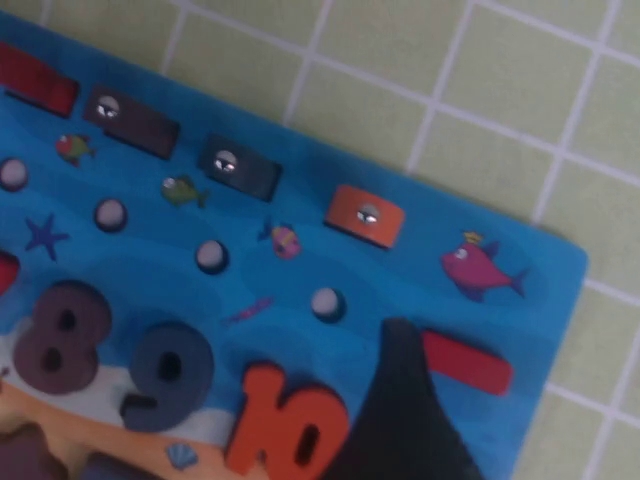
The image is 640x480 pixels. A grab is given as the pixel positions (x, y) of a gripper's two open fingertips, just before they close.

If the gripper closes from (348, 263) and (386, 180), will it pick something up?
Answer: Yes

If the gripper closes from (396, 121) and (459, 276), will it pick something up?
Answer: No

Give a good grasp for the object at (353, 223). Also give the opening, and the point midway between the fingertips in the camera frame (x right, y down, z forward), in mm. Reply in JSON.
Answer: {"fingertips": [[343, 267], [383, 173]], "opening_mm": 37, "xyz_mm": [18, -10, 216]}

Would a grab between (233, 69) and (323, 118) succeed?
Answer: No

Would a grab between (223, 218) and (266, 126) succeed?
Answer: Yes

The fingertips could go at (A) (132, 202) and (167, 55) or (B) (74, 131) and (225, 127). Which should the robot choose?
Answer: A

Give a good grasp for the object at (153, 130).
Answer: [[121, 174], [161, 79]]

